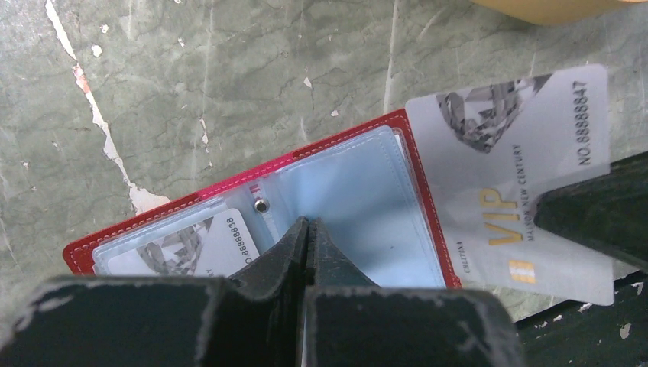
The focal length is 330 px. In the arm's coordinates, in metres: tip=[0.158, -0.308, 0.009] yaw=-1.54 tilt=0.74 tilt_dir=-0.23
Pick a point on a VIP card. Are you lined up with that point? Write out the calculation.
VIP card: pixel (504, 176)
Spot straight below the gripper: (307, 220)
Error right in the picture ≈ 0.055 m
Error up in the picture ≈ 0.028 m
Picture right, in the arm's axes = (cos(yaw), sin(yaw)) = (cos(-1.54), sin(-1.54)) = (0.031, -1.000)
Picture up, in the arm's axes = (-sin(yaw), cos(yaw)) = (1.000, 0.031)
Move = error right × picture right + error up × picture up = 0.055 × (0.031, -1.000) + 0.028 × (1.000, 0.031) = (0.030, -0.054) m
Target = tip + move = (0.158, -0.308) + (0.030, -0.054) = (0.188, -0.362) m
Length of the move = √(0.030² + (-0.054)²) = 0.062 m
Lined up (within 0.02 m)? 0.062 ≥ 0.02, so no
